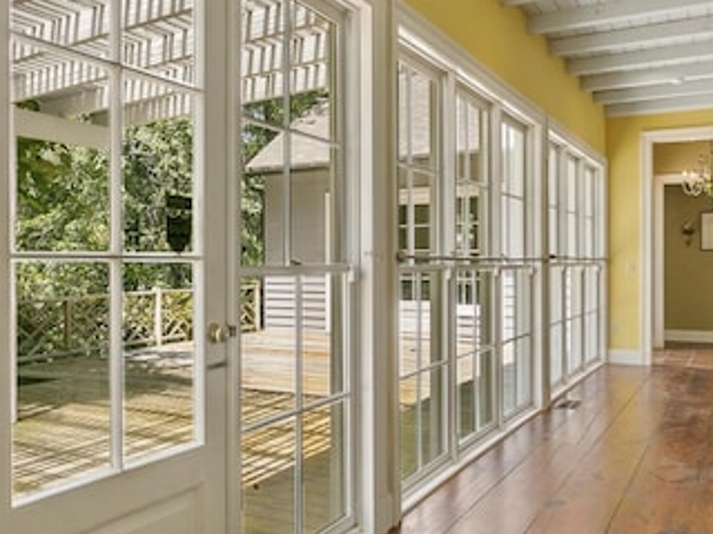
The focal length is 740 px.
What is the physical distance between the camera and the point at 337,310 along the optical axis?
2.89 m

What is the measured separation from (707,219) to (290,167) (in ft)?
30.9

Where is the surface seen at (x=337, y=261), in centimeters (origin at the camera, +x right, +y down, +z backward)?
(-8, -2, -290)

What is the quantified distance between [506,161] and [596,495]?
7.65ft

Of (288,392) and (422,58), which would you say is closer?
(288,392)

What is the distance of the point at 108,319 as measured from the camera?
180cm

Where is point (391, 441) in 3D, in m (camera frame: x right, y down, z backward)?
(0.14, 0.72, -3.10)

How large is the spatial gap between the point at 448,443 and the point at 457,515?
0.72 metres

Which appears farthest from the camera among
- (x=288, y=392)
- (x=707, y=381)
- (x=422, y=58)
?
(x=707, y=381)

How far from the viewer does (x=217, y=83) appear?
213 centimetres

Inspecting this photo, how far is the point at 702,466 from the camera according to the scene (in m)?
4.11

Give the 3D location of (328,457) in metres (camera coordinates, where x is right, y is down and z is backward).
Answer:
(-0.11, 0.73, -2.86)

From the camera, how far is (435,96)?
3891 mm

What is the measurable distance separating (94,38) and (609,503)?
2954 mm

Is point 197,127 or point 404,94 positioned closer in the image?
point 197,127

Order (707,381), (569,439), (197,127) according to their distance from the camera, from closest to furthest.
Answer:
(197,127) → (569,439) → (707,381)

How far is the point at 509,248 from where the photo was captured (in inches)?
199

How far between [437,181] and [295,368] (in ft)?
5.35

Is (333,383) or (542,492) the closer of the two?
(333,383)

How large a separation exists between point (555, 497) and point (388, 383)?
3.62 feet

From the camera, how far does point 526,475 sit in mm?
3913

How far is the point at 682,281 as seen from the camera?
35.2 feet

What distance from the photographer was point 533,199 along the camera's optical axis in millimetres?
5402
